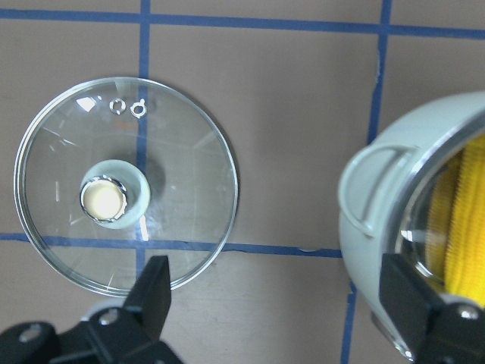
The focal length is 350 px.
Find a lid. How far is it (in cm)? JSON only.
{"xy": [126, 178], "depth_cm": 33.7}
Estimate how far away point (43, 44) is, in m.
0.36
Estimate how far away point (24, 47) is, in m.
0.36
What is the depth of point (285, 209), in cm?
38.2
